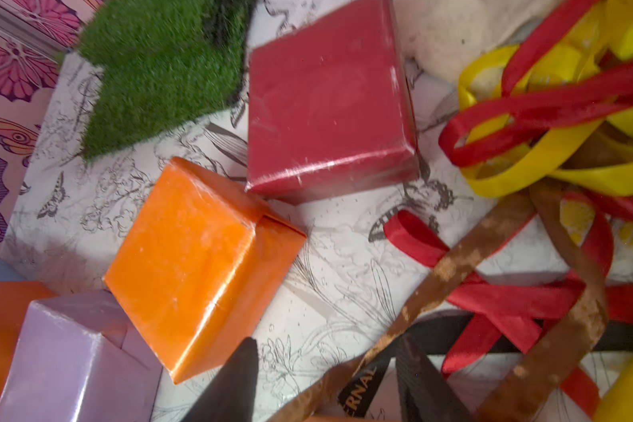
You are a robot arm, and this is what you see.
For the jaws to reach the smooth lilac box @ (x=83, y=377), they need to travel 8.6 inches left, 6.0 inches down and 3.4 inches forward.
Compared with the jaws, the orange gift box @ (x=208, y=250) is off to the left.
Looking down the gripper's axis, the fingertips are behind the orange gift box @ (x=208, y=250) by 4.5 inches.
